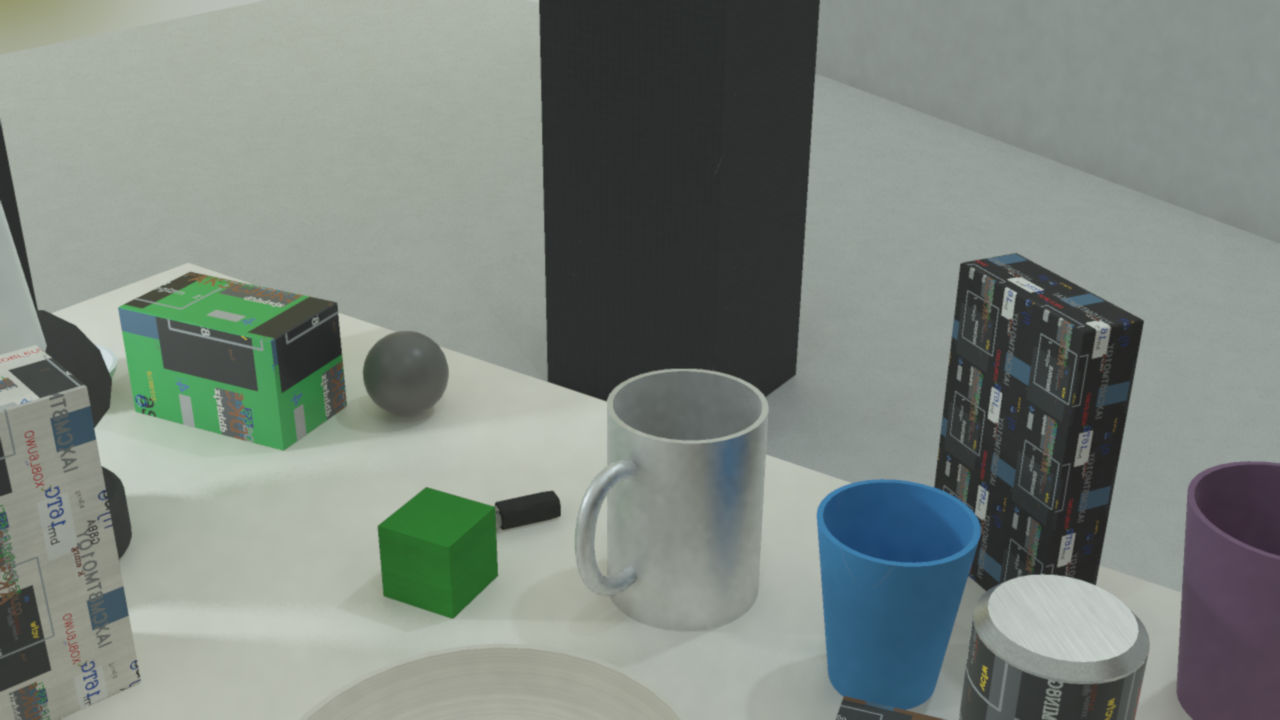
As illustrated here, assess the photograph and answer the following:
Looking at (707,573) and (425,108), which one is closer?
(707,573)

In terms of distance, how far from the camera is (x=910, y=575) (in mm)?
614

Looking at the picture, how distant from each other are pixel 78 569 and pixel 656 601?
10.96 inches

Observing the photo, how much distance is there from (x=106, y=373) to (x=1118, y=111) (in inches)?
138.74

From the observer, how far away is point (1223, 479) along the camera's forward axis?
657 millimetres

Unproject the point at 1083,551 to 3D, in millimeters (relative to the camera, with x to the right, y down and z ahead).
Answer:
(226, 98, 705)

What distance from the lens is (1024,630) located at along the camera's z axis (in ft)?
1.384

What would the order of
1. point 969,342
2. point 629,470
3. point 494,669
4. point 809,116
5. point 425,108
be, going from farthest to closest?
1. point 425,108
2. point 809,116
3. point 969,342
4. point 629,470
5. point 494,669

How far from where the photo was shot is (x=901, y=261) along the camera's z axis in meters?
3.330

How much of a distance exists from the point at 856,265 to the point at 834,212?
0.376 m

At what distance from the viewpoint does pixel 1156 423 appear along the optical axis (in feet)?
8.515

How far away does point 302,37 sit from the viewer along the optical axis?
5.436 meters

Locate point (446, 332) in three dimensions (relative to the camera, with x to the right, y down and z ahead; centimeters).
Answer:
(-41.1, -5.8, 293.8)

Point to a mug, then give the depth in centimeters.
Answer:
(679, 499), 68.2 centimeters

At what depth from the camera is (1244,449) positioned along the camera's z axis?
8.228 feet

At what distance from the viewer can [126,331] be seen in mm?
900

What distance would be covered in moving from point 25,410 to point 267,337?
0.880 ft

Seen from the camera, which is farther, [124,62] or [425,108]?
[124,62]
